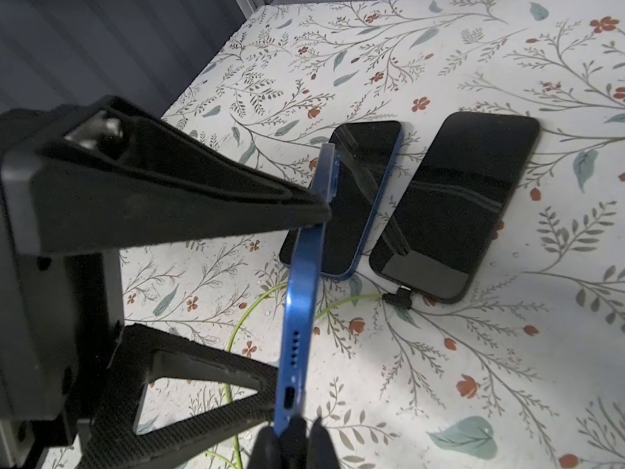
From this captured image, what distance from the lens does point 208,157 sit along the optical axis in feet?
0.395

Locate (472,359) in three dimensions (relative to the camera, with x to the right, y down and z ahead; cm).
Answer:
(9.2, 6.7, 22.9)

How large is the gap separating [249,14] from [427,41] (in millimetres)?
418

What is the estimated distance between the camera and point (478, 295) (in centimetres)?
24.7

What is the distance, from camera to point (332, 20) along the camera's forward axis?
50.6 centimetres

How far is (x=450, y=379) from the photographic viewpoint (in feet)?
0.749

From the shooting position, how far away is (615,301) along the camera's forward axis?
0.704 feet

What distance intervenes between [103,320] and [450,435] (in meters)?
0.183

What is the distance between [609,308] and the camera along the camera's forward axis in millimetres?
214

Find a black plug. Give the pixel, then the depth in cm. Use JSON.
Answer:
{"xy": [291, 454], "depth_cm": 8.3}

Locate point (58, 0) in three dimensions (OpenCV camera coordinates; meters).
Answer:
(-0.342, -0.293, 0.504)

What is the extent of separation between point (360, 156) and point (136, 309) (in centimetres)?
25.4

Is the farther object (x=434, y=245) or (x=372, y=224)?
(x=372, y=224)

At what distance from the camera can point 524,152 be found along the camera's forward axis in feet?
0.919

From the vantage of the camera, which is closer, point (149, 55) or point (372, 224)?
point (372, 224)

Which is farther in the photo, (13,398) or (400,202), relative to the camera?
(400,202)

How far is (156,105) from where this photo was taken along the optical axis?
0.631 metres

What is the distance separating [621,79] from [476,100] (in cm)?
9.5
